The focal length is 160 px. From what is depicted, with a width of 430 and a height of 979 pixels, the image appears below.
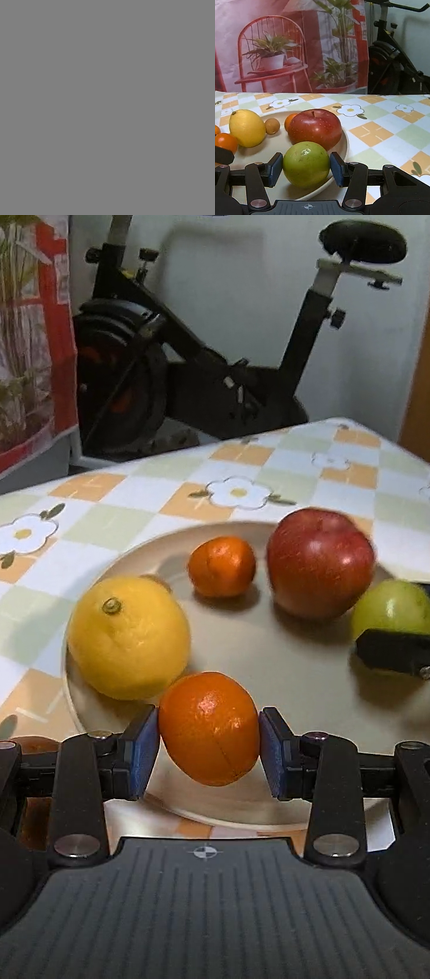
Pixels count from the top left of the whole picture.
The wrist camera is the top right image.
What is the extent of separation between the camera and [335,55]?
42.10 inches

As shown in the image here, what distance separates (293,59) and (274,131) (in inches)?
30.69

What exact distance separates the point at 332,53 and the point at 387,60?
1.355 feet

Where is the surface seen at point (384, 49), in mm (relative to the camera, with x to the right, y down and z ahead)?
(477, -441, 1096)

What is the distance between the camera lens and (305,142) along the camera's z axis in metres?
0.140

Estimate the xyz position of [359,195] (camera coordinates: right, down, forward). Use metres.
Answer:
(0.017, 0.038, 0.063)

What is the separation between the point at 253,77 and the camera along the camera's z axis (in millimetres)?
882

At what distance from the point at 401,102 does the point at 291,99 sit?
0.920ft

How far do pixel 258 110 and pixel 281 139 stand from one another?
0.161 meters

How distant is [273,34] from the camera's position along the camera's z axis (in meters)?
0.842

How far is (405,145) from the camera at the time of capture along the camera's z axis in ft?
0.707

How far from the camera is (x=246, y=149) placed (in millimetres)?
228

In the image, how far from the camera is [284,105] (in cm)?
38.5

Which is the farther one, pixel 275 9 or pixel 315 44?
pixel 315 44

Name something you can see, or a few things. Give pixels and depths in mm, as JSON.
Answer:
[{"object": "green fruit", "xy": [306, 164], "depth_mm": 123}, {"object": "lemon", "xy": [246, 127], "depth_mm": 211}, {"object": "small brown fruit", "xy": [273, 125], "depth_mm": 256}]

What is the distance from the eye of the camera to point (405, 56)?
978mm

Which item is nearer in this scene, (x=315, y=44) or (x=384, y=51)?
(x=315, y=44)

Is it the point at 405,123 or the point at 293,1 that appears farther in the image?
the point at 293,1
